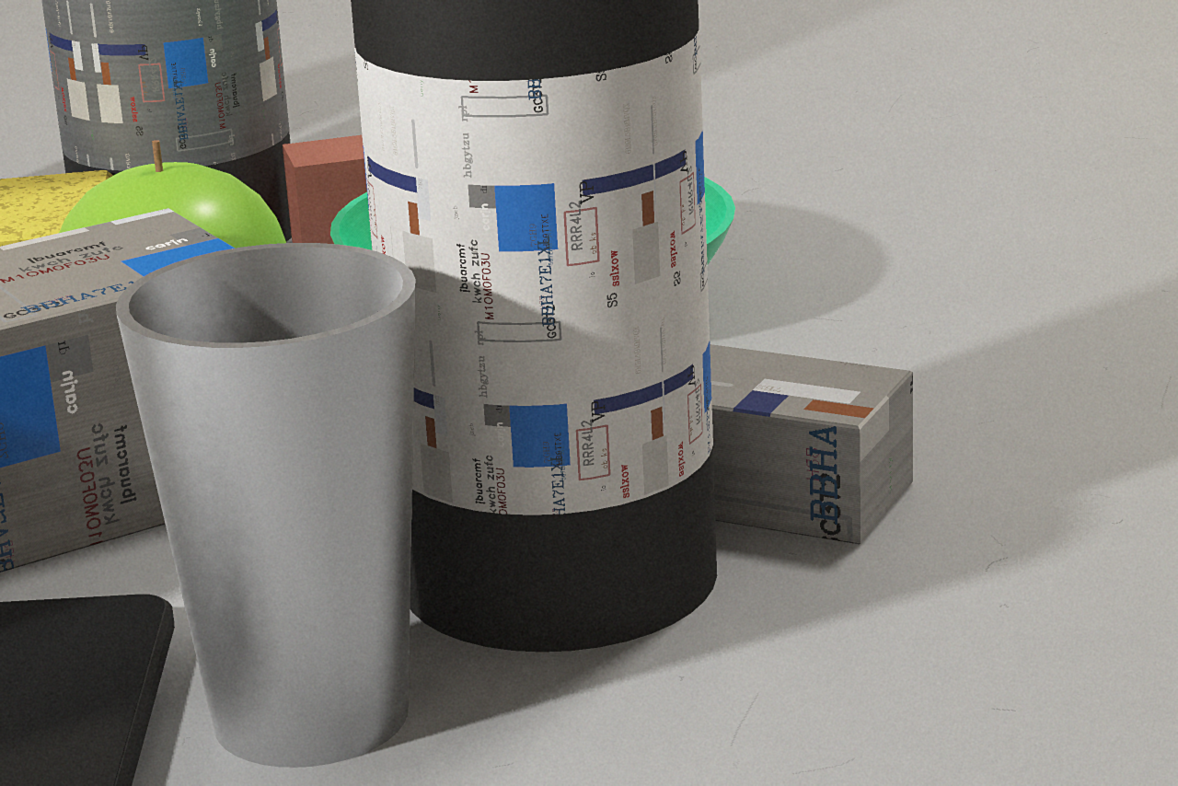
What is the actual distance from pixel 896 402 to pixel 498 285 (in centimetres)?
15.2

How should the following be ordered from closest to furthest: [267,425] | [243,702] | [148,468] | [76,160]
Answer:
1. [267,425]
2. [243,702]
3. [148,468]
4. [76,160]

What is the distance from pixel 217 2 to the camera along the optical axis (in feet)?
3.02

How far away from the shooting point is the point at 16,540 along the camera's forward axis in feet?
2.35

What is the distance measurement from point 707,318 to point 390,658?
0.13 metres

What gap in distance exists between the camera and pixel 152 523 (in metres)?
0.74

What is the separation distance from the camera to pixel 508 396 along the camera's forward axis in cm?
63.0

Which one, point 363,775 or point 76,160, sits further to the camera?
point 76,160

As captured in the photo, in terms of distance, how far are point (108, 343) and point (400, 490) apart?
0.15 meters

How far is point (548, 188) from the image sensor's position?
0.61m

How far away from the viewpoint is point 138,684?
0.64 m

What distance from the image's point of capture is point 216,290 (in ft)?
2.02

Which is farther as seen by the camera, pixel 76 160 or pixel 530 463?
pixel 76 160

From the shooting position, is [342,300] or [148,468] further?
[148,468]

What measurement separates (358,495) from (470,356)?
0.203 ft

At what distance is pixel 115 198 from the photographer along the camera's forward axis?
0.81m

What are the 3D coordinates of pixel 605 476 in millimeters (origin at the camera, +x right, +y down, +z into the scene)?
(4, 21, 640)

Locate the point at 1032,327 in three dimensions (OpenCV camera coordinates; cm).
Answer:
(15.1, -2.2, 85.3)

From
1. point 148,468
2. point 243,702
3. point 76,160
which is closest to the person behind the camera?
point 243,702

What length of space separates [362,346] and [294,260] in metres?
0.06

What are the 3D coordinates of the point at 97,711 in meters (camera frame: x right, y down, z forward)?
(-0.123, 0.080, 0.623)

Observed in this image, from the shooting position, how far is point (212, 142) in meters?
0.94

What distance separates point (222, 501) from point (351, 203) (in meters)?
0.33
